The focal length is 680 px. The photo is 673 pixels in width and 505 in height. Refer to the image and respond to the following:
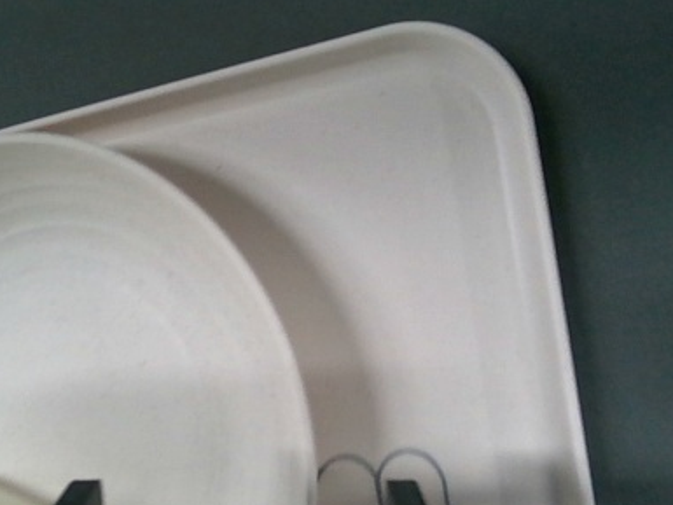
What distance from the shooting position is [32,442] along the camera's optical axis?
0.722 feet

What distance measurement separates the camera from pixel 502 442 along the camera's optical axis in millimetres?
187

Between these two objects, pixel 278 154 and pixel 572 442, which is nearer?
pixel 572 442

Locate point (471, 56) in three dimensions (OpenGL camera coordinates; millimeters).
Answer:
(37, 54, -194)

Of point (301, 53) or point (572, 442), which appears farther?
point (301, 53)

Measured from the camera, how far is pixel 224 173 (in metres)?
0.213

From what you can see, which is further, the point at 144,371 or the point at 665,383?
the point at 144,371

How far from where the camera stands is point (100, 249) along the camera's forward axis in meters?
0.216

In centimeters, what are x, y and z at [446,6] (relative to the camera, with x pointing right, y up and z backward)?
(3.2, 7.1, -20.3)

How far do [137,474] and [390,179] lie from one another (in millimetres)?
123

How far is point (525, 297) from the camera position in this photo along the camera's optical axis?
18.7cm

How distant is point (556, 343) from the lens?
18.5 cm

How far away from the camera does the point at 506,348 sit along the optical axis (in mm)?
188

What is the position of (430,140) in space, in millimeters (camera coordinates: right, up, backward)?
(26, 31, -196)

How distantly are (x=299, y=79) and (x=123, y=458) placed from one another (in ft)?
0.438

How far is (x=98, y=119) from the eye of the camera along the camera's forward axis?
0.728ft

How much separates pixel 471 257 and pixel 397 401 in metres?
0.046

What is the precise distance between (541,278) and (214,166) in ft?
0.338

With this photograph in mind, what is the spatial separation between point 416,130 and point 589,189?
0.162ft

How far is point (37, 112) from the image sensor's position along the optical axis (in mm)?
232

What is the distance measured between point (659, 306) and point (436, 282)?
5.8cm
